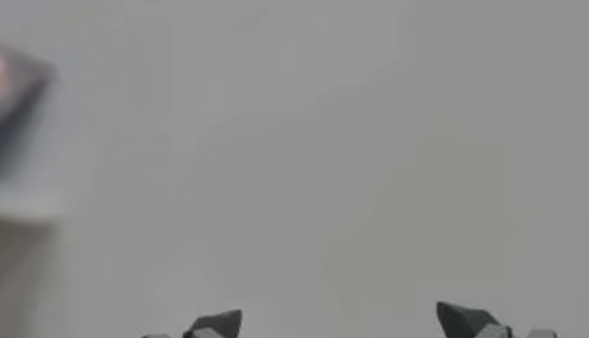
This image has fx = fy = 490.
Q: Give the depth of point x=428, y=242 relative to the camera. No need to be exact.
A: Close to 57 cm.
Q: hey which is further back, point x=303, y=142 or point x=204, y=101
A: Looks like point x=204, y=101.
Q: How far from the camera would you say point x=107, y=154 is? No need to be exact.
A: That's 86 cm.
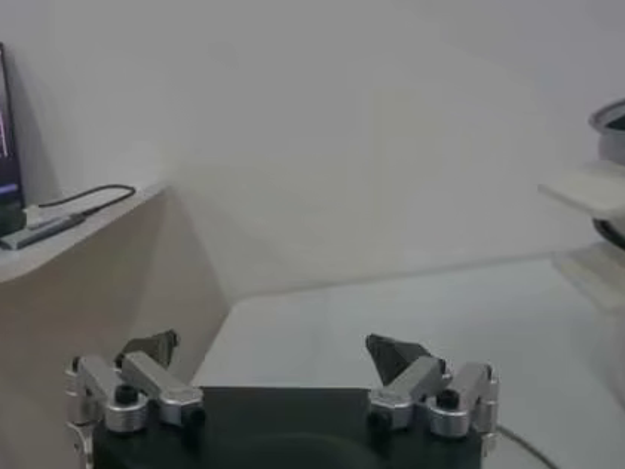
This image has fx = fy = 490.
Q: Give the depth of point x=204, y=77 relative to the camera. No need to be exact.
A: Close to 67 cm.
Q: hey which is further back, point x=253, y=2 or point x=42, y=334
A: Looks like point x=42, y=334.
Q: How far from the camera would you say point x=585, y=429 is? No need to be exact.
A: That's 40 cm.
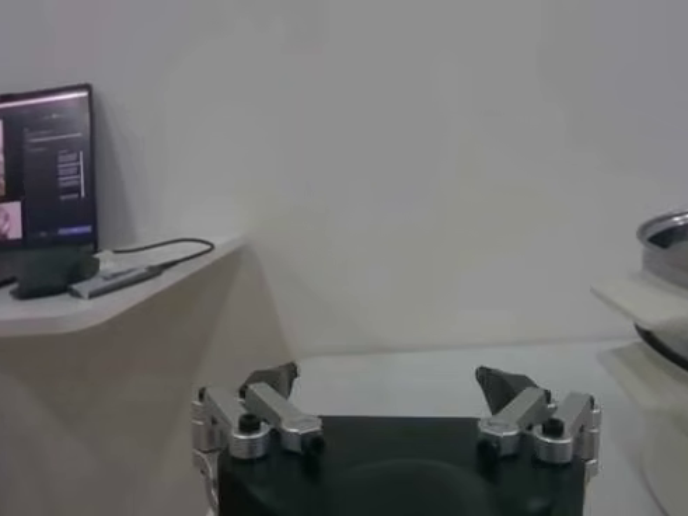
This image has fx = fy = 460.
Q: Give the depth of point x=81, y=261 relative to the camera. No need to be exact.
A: Close to 51 cm.
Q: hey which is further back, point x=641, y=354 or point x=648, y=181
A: Looks like point x=648, y=181.
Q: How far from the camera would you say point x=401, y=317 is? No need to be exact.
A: That's 70 cm.
